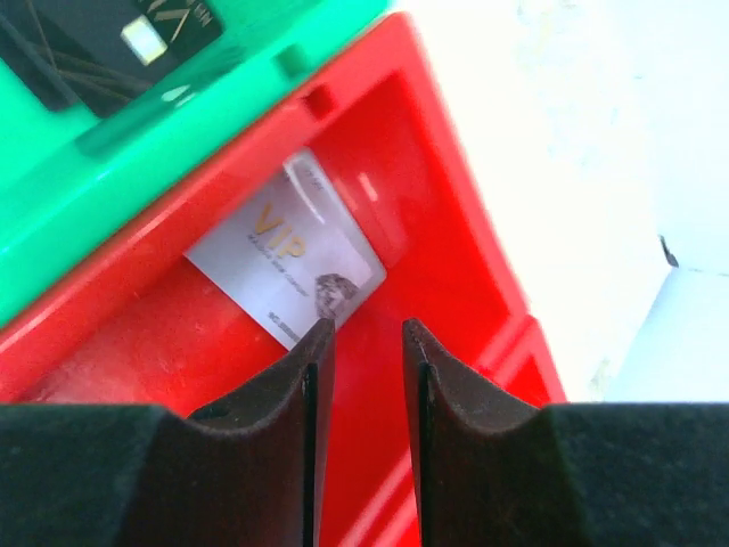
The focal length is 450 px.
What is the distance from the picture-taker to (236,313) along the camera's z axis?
0.589 ft

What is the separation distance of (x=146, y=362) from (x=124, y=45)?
0.11 meters

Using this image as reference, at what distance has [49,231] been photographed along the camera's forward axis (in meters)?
0.07

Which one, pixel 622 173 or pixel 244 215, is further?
pixel 622 173

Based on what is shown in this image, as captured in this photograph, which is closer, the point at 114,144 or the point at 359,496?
the point at 114,144

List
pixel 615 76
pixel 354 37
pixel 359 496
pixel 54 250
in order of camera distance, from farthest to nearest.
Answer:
pixel 615 76 > pixel 359 496 > pixel 354 37 > pixel 54 250

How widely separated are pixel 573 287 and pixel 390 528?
26.6cm

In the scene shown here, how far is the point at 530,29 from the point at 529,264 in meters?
0.14

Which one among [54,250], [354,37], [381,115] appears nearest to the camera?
[54,250]

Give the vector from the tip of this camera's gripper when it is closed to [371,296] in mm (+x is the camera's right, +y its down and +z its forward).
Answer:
(1, -8, 64)

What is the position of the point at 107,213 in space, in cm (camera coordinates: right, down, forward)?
(-4.5, -1.1, 7.6)

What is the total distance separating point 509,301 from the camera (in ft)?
0.53

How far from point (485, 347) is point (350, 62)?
10.6 centimetres

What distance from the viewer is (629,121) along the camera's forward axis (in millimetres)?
347

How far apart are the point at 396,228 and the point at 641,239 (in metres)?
0.33

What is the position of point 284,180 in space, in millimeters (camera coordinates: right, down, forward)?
(-34, -38, 172)

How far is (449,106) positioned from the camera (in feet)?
0.75

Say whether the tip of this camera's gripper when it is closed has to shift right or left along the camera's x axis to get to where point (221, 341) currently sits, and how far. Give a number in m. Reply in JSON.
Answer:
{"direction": "left", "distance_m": 0.059}

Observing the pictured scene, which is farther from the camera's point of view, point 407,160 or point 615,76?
point 615,76

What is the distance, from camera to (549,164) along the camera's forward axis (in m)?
0.29

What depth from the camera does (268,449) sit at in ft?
0.18

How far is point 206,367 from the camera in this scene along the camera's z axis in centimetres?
17.7

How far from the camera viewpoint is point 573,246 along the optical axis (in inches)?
13.27

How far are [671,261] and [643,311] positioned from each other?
75mm

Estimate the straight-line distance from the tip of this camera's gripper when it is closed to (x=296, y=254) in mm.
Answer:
52

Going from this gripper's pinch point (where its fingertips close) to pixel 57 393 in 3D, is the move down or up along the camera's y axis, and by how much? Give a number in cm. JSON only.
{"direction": "down", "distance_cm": 2.3}

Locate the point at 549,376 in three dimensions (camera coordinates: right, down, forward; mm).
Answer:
(75, 41, 189)
